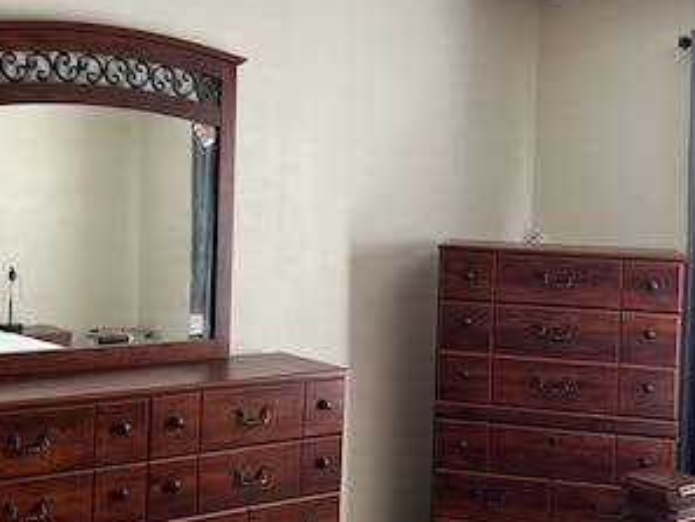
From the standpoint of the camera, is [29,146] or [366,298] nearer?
[29,146]

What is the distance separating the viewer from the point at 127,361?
3649 millimetres

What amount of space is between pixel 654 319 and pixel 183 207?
175cm

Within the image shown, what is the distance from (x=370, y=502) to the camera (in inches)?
178

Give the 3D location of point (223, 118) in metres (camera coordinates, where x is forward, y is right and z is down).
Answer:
(3.89, -0.45, -0.52)

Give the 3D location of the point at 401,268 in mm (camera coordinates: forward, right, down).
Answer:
(4556, 222, 27)

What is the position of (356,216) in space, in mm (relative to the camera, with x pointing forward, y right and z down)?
(4394, 35, -182)

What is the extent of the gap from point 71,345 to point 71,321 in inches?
3.0

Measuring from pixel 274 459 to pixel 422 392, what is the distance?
1165 millimetres

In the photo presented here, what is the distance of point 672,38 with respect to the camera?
4.47m

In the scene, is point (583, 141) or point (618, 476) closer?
point (618, 476)

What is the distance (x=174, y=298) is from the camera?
381 cm

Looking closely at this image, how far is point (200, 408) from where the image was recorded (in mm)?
3439

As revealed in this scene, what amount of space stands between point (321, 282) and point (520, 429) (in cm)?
94

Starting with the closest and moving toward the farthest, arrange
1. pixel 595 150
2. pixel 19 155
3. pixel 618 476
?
pixel 19 155 → pixel 618 476 → pixel 595 150

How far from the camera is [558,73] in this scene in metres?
4.91

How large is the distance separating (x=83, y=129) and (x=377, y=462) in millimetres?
1890

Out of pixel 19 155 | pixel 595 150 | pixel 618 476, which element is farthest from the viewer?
pixel 595 150

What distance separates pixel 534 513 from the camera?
413 cm

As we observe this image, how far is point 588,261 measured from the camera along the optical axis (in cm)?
404

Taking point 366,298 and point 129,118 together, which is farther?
point 366,298

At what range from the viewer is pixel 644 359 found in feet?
13.2

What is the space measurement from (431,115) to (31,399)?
7.31ft
